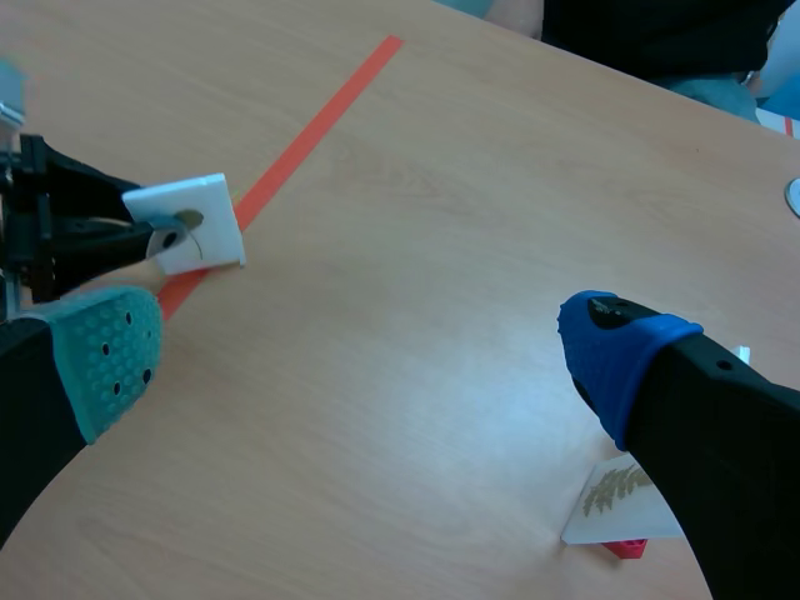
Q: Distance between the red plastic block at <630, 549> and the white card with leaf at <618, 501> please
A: 6.0 centimeters or so.
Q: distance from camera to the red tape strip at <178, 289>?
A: Somewhere near 35.8 centimeters.
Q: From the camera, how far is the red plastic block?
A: 28.8 centimeters, roughly.
